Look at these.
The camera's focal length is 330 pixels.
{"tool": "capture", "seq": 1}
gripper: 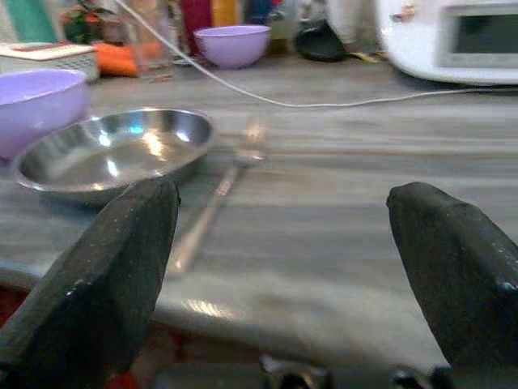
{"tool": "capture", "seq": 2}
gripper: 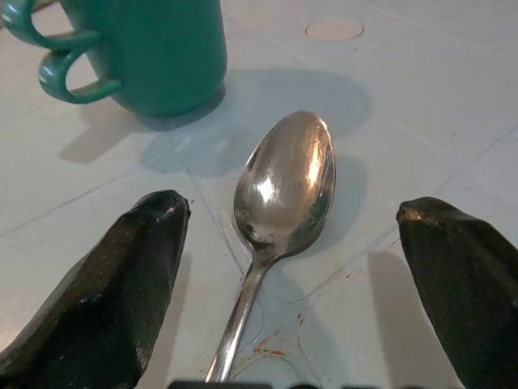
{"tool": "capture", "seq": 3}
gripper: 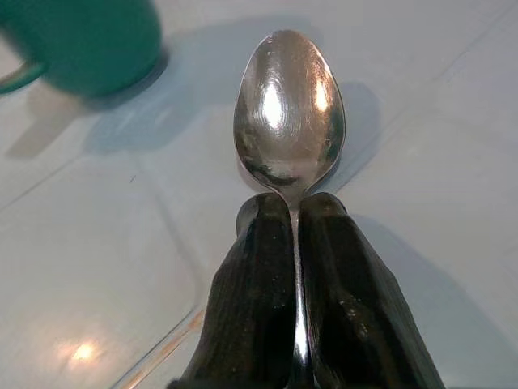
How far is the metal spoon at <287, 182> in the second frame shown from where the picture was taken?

about 12.6 centimetres

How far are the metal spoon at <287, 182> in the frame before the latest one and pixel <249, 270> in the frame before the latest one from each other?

about 3.6 centimetres

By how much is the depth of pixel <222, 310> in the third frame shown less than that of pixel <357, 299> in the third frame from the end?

9.1 centimetres

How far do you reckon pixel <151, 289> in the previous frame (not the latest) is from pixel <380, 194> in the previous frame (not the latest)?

about 10.6 centimetres

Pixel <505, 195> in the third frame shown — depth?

about 10.1 centimetres

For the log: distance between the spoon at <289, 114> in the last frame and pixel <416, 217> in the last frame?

about 5.4 centimetres

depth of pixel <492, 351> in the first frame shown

about 6.1 centimetres

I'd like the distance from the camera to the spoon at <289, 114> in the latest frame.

about 11.5 centimetres

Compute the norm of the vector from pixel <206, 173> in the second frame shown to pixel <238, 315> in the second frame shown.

about 7.4 centimetres

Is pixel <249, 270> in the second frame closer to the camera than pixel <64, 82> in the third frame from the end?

yes

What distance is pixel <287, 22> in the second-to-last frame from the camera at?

about 28.6 centimetres

